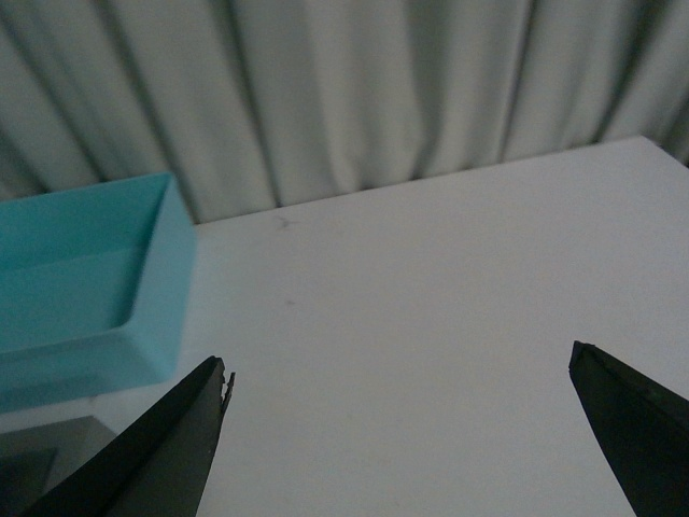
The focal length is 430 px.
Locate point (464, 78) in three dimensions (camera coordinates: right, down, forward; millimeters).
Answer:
(146, -227, 522)

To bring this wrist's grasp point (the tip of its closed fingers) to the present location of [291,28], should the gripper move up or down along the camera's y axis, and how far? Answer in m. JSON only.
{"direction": "up", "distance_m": 0.264}

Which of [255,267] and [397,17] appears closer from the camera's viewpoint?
[397,17]

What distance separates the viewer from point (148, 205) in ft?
1.763

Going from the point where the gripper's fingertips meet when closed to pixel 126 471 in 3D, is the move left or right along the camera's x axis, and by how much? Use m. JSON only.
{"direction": "left", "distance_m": 0.042}

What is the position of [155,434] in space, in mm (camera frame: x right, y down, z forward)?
(-33, 29, 73)

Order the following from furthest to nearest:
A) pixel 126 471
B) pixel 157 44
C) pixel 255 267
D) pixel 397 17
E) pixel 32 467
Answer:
1. pixel 255 267
2. pixel 397 17
3. pixel 157 44
4. pixel 32 467
5. pixel 126 471

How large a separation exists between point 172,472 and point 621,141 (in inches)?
29.05

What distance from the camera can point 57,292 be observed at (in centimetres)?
54.7

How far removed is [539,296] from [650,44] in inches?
14.24

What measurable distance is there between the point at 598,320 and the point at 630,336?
0.101ft

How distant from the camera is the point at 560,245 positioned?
0.505 m

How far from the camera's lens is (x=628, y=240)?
49.6cm

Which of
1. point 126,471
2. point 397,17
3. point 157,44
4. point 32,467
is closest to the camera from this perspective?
point 126,471

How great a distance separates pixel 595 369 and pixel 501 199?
51.5 centimetres

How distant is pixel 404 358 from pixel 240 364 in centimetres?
16.9

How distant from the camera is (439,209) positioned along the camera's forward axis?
0.573 m

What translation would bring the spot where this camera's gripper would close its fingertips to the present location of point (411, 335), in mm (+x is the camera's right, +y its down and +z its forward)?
(61, 52, 345)

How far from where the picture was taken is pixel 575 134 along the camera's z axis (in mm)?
624

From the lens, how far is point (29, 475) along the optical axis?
310 mm

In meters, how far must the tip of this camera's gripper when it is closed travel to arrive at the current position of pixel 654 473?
0.056

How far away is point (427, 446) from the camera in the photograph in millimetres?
367

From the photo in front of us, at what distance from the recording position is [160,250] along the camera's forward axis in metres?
0.452

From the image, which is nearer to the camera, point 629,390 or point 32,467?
point 629,390

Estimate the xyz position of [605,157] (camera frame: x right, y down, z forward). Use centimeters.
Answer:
(37.2, -15.1, 60.6)

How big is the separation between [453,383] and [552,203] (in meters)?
0.297

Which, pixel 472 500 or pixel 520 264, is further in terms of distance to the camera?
pixel 520 264
